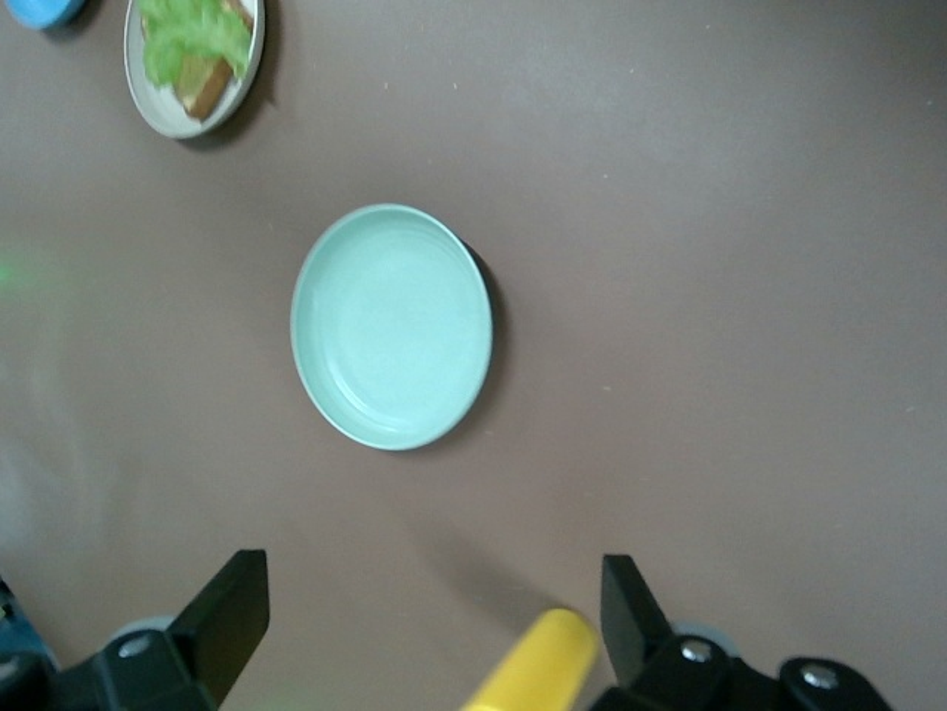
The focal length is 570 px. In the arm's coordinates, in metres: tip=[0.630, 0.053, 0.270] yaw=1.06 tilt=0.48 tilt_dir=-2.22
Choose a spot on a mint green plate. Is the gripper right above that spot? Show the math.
Mint green plate: at (392, 326)
Going straight down, the gripper lands at: (635, 424)
Gap right in the image ≈ -0.203 m
Gap up in the image ≈ 0.071 m
Image right, in the arm's axes = (cos(yaw), sin(yaw)) = (cos(1.06), sin(1.06)) = (0.489, 0.872)
Image up, in the arm's axes = (-sin(yaw), cos(yaw)) = (-0.872, 0.489)
Move = gap right * image right + gap up * image up = -0.203 * (0.489, 0.872) + 0.071 * (-0.872, 0.489) = (-0.161, -0.142) m
New position = tip + move = (0.630, 0.053) + (-0.161, -0.142) = (0.469, -0.089) m
Length of the move = sqrt((-0.161)^2 + (-0.142)^2) = 0.215 m
Lined up (within 0.02 m)? 0.215 >= 0.02, so no
